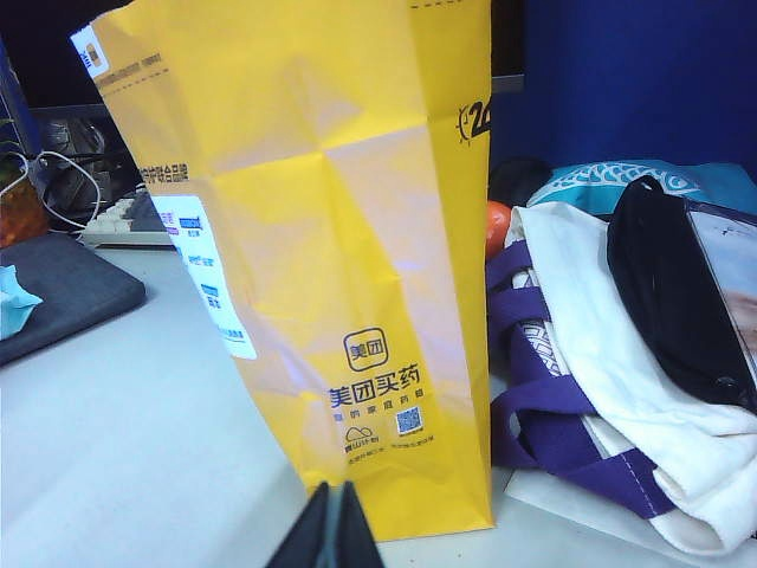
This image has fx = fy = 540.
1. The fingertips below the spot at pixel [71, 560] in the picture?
No.
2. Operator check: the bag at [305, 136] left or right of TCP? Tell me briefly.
Left, as far as I can tell.
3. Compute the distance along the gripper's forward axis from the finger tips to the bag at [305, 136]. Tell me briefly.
14.1 cm or so.
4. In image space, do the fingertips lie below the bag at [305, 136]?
Yes.
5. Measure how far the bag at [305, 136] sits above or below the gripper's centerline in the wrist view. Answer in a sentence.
Moving 2.2 cm up aligns it.
